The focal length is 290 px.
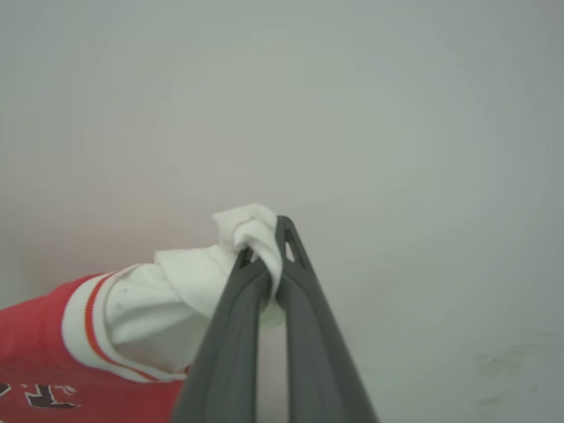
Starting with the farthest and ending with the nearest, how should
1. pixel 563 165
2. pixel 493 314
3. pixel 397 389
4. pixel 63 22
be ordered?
pixel 397 389, pixel 493 314, pixel 563 165, pixel 63 22

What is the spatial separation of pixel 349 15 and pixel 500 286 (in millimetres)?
341

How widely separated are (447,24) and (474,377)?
1.486ft

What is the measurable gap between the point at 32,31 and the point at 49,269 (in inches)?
10.30

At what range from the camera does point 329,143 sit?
0.901 ft

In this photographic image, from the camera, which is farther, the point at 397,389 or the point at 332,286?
the point at 397,389

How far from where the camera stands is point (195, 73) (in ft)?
0.813

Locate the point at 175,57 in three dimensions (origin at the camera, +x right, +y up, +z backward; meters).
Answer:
(-0.094, 0.136, -0.244)

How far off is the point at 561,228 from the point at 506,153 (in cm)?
12.1

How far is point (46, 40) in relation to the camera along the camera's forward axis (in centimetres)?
24.5

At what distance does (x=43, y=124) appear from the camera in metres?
0.263

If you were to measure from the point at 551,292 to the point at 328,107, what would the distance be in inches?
14.03

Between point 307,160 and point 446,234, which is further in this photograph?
point 446,234

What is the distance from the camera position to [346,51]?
243 mm

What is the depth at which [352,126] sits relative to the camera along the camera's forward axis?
0.268 m

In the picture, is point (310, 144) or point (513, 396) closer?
point (310, 144)

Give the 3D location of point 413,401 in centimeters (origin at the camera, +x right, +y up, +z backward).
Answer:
(20.0, -28.9, -43.6)

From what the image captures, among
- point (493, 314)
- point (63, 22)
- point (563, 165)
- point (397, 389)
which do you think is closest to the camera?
point (63, 22)

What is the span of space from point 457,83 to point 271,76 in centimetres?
16.4

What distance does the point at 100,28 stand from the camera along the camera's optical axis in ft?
0.800

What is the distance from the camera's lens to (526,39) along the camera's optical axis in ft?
0.776

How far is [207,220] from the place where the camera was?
12.13 inches

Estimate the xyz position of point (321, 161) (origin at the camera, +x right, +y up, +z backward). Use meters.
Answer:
(0.038, 0.050, -0.281)
